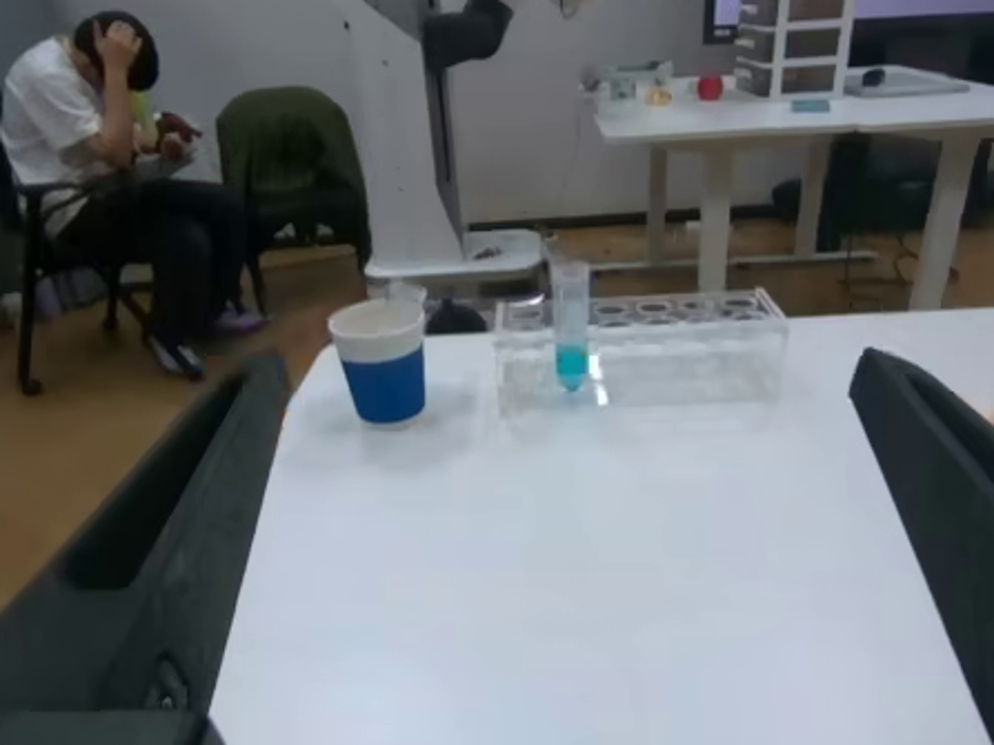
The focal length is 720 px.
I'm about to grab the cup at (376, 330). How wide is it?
My estimate is 6.3 centimeters.
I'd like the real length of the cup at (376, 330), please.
Estimated 10.2 centimeters.
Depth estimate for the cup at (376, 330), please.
It's 59.2 centimeters away.
